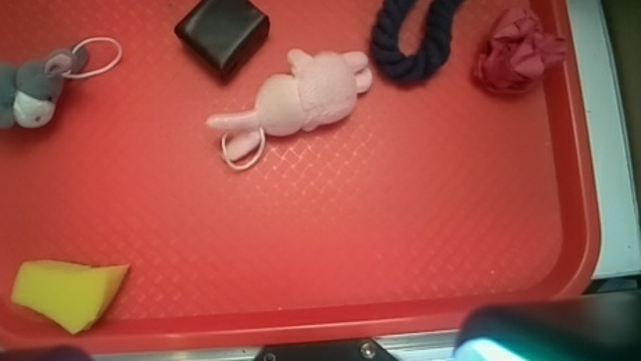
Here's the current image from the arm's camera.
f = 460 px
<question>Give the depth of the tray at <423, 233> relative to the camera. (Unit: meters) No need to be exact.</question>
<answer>Approximately 0.30 meters</answer>
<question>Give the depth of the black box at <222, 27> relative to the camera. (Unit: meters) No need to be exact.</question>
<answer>Approximately 0.28 meters</answer>
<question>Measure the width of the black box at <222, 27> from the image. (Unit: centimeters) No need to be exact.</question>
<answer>Approximately 5 centimeters</answer>
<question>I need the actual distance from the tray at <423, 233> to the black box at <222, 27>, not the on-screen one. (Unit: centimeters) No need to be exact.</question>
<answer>Approximately 18 centimeters</answer>
